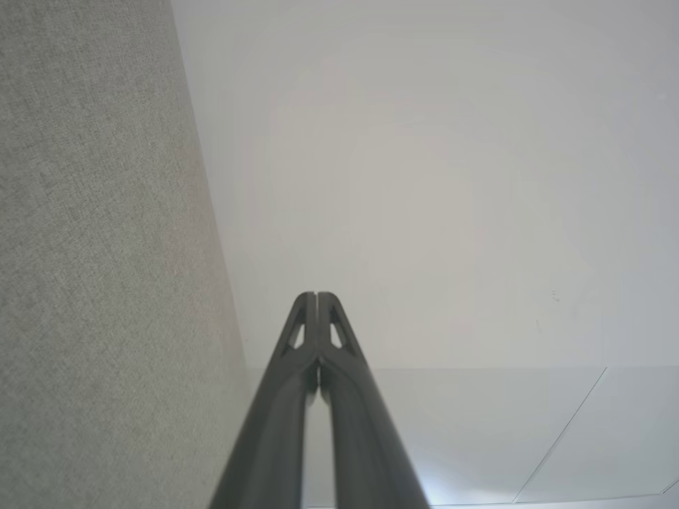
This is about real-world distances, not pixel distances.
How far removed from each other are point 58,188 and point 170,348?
0.519ft

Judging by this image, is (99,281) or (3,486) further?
(99,281)

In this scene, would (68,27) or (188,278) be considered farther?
(188,278)

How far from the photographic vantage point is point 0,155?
13.1 centimetres

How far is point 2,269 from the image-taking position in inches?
5.29

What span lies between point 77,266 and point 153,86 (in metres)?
0.159

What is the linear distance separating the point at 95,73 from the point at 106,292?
0.129 meters

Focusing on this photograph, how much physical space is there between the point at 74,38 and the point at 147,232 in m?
0.125

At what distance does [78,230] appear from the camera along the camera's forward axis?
176 millimetres

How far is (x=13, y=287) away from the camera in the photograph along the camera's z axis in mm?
140

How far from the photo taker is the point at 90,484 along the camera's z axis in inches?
7.43

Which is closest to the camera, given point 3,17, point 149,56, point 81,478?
point 3,17

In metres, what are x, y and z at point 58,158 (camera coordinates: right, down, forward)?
(-0.140, -0.048, 0.161)

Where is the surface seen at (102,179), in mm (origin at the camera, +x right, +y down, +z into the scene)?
(-140, -44, 194)

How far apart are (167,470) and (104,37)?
316mm

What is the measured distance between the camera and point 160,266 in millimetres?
262

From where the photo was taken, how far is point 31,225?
14.7 cm

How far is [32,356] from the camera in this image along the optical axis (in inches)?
5.91

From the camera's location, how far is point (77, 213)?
0.174 meters

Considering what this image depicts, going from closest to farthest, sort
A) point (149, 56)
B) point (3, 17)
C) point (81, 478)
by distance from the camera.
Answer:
point (3, 17) → point (81, 478) → point (149, 56)

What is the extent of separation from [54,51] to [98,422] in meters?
0.203

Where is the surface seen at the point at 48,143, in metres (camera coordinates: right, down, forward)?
(-0.140, -0.054, 0.154)
